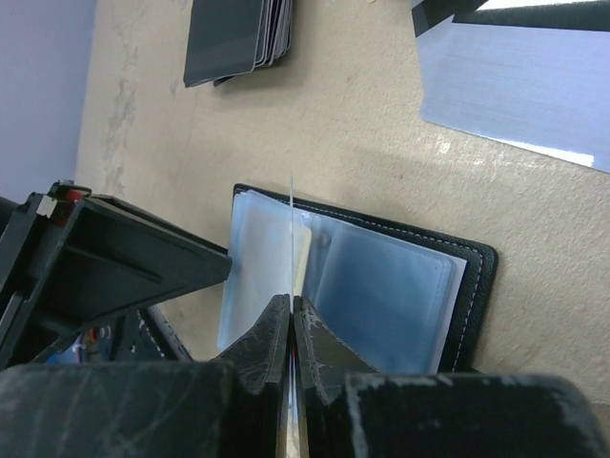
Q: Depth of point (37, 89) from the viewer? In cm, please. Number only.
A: 61.1
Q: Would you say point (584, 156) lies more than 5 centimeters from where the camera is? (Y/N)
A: Y
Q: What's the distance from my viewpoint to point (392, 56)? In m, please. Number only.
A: 0.171
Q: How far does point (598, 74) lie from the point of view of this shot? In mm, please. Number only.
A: 115
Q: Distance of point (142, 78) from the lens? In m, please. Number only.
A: 0.408
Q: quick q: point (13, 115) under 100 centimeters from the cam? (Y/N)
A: Y
